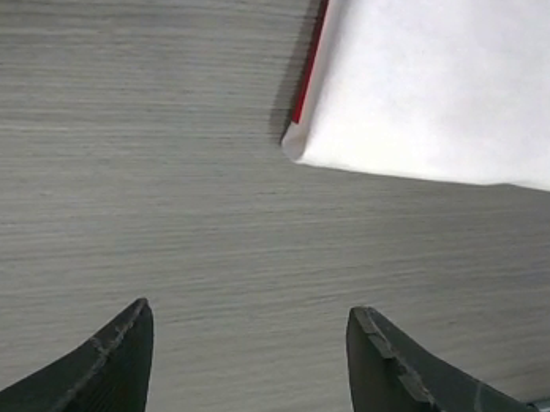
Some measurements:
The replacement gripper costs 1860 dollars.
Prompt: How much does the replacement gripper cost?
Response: 1860 dollars

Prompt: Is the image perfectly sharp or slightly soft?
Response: Soft

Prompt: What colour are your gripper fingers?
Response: Black

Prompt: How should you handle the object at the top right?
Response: Grip its edge gently

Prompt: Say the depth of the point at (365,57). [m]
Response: 0.27

